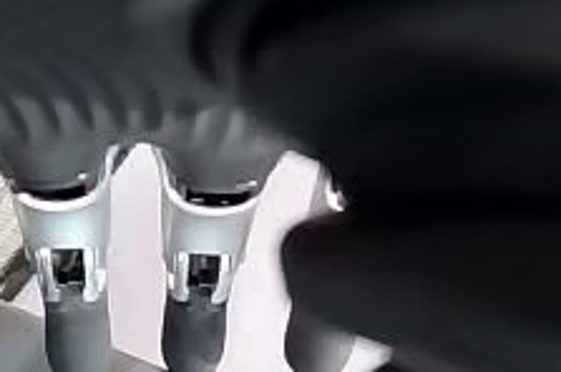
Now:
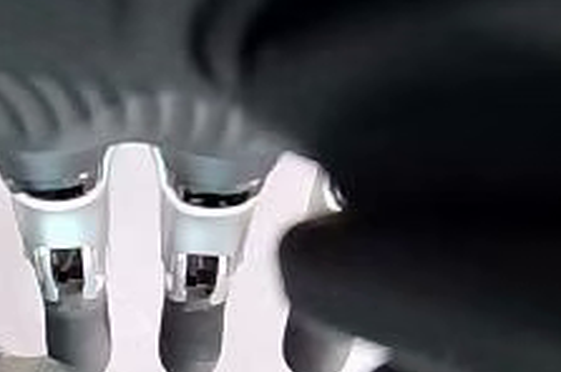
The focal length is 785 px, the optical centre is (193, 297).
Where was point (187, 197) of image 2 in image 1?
on the gripper
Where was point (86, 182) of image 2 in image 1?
on the gripper
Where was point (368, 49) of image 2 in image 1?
on the gripper
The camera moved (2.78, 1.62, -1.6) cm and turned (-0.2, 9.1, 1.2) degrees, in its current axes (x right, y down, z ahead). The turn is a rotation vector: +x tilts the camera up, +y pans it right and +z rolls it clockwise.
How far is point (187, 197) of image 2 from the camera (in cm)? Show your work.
Same point in image 1: it moves with the camera, so can't triangulate
Depth by eye ≈ 14.8 cm
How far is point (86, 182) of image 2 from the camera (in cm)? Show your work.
Same point in image 1: it moves with the camera, so can't triangulate
Depth by eye ≈ 14.7 cm
